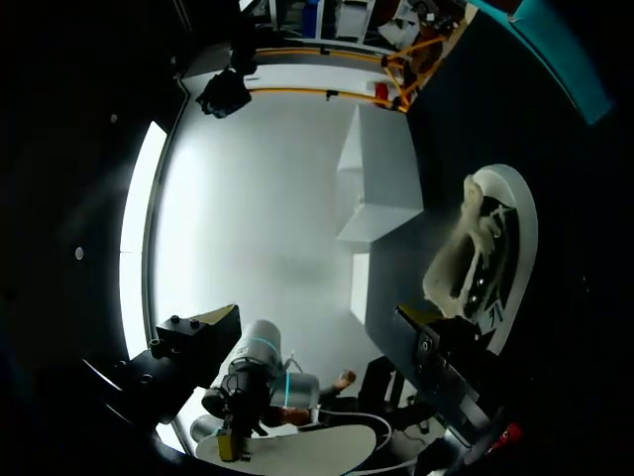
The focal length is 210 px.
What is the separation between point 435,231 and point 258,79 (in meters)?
2.35

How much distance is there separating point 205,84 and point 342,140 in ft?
6.09

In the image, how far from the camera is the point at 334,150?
1.81 metres

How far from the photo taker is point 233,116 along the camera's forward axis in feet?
6.01

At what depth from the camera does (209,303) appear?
1.55m

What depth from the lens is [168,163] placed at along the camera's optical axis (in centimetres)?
171.7

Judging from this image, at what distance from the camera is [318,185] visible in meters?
1.75

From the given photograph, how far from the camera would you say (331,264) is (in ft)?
5.47

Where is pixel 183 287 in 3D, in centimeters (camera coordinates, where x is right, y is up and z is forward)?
(-120.3, -45.7, 155.3)

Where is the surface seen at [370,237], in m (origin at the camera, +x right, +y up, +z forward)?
(0.176, -0.005, 0.690)

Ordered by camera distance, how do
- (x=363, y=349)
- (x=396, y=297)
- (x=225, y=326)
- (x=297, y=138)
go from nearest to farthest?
1. (x=225, y=326)
2. (x=396, y=297)
3. (x=363, y=349)
4. (x=297, y=138)

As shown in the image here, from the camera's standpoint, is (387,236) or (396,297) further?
(387,236)

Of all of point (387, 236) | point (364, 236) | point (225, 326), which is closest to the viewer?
point (225, 326)

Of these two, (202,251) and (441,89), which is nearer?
(441,89)

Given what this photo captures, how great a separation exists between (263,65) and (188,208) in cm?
160.6

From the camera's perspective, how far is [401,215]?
461 mm

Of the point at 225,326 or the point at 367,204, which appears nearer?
the point at 225,326

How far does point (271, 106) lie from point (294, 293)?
1.85 metres

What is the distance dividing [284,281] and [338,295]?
44.3 centimetres

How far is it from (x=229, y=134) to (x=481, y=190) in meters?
2.17

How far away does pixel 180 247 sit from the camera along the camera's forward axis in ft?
5.25

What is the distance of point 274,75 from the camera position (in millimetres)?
1710

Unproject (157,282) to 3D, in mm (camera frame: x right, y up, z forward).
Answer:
(-1544, -442, 1532)
